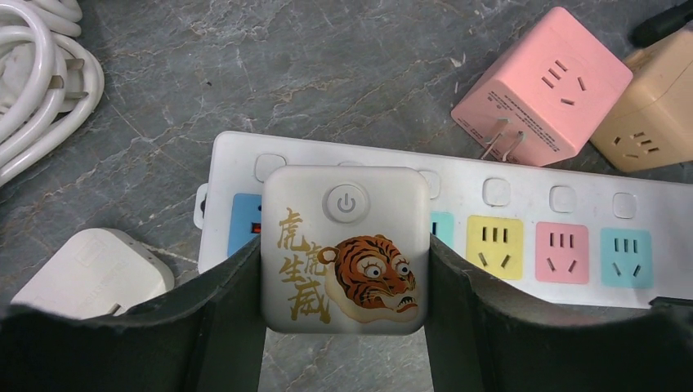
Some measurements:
Which is closer to the camera if you compare the pink cube adapter seen at x=543, y=85 and the grey marbled bench seen at x=286, y=65? Answer: pink cube adapter
Looking at this photo, is pixel x=292, y=176 or the long white plastic power strip seen at x=530, y=201 farther from where the picture was taken? Answer: long white plastic power strip seen at x=530, y=201
Is the cream rounded-square plastic plug seen at x=345, y=245 nearer the camera than the small white adapter seen at x=91, y=273, or is it the reverse? Answer: cream rounded-square plastic plug
What's the as-the-crow-flies distance from the grey marbled bench seen at x=286, y=65 to the cream rounded-square plastic plug seen at x=345, y=245, in m? Answer: 0.150
Need depth of pixel x=95, y=279 from the camera. Measure in m. Answer: 0.179
Which sits further from the lens, pixel x=401, y=70 or pixel x=49, y=27? Answer: pixel x=401, y=70
what is distance of pixel x=617, y=133 to the camera
Measure in m. Answer: 0.219
